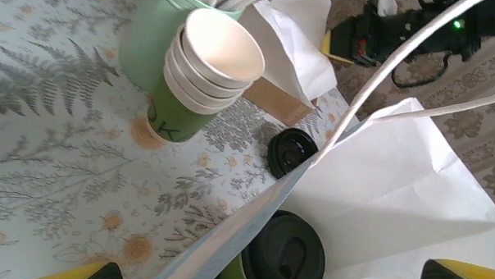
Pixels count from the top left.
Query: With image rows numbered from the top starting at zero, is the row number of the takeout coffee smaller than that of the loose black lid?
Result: no
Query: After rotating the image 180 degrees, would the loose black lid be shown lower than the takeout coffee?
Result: yes
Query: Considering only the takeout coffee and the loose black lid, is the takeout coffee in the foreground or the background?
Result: the foreground
